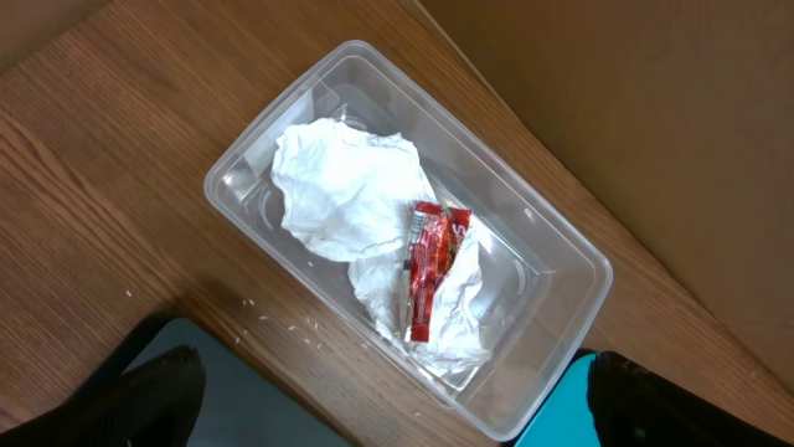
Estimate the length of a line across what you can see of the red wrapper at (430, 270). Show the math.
True size ≈ 13.1 cm
Endpoints: (417, 340), (443, 207)
Size in pixels = √((443 - 417)² + (340 - 207)²) = 136 px
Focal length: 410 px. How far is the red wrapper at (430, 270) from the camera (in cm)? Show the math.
Distance = focal length × true size / size in pixels = 410 × 13.1 / 136 = 39.5 cm
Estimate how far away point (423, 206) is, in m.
0.406
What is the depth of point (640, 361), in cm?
47.1
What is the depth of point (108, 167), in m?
0.376
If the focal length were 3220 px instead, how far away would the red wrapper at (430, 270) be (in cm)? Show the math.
Distance = focal length × true size / size in pixels = 3220 × 13.1 / 136 = 310.2 cm
